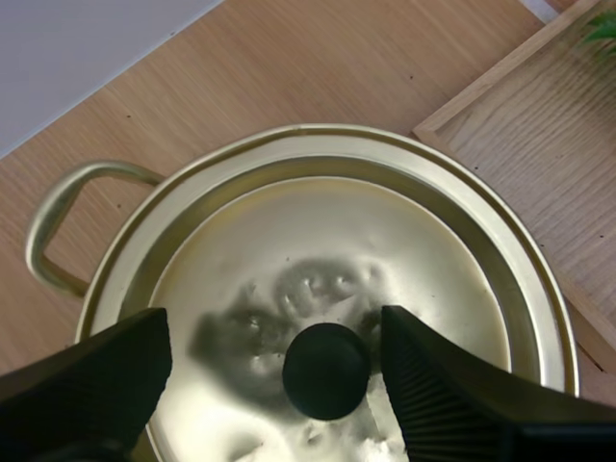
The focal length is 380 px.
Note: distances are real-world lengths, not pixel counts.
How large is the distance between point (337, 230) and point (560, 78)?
17.9cm

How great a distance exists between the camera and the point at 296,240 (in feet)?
0.449

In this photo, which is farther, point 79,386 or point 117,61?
point 117,61

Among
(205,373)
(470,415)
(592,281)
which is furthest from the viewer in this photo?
(592,281)

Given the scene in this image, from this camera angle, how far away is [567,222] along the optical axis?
200 mm

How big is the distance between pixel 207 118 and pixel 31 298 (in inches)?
5.59

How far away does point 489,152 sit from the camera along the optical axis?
0.682ft

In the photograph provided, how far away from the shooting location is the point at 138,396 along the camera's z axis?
0.323 feet

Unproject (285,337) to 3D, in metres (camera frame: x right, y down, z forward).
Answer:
(-0.010, 0.036, 0.126)

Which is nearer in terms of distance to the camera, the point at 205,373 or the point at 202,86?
the point at 205,373

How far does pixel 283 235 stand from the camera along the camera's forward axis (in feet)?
0.452

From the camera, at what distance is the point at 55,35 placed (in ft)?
0.774

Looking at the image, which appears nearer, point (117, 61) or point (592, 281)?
point (592, 281)

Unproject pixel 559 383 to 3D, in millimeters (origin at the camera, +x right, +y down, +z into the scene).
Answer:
(83, 52, 126)

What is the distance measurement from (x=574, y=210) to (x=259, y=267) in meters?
0.176

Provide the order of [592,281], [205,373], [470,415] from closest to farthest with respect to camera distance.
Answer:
1. [470,415]
2. [205,373]
3. [592,281]

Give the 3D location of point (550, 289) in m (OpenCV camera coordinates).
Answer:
(0.083, 0.021, 0.131)

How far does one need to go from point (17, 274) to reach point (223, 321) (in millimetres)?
156

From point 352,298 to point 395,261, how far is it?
0.021 metres

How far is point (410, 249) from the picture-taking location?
136 millimetres

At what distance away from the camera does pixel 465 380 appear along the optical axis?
68 mm

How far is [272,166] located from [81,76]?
0.567 feet

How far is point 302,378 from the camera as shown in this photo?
0.101 meters
